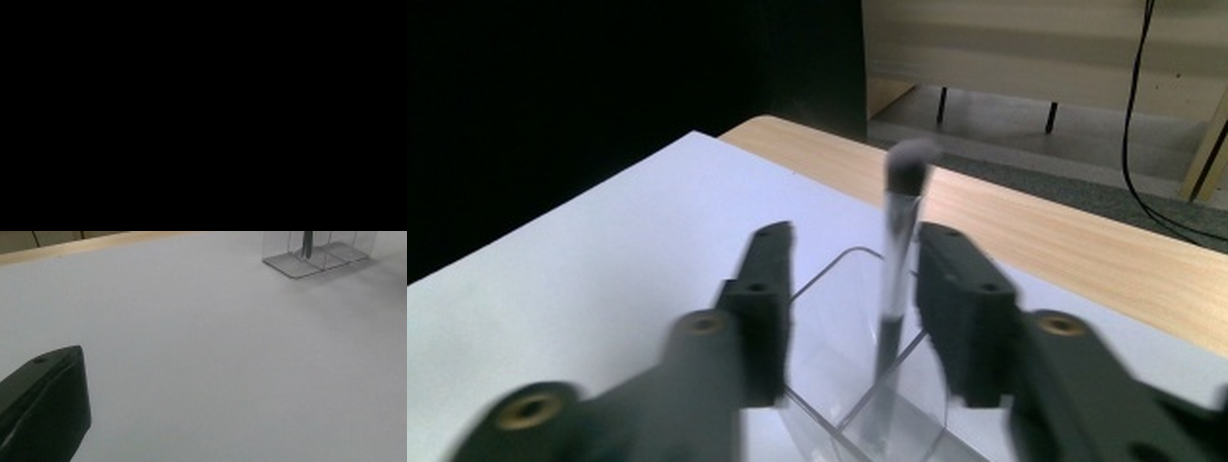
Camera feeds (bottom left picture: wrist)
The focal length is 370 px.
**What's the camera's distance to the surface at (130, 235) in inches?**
20.9 inches.

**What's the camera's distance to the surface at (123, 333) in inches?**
11.8 inches.

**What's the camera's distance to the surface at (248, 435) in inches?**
8.5 inches.

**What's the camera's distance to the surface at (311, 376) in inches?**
10.1 inches.

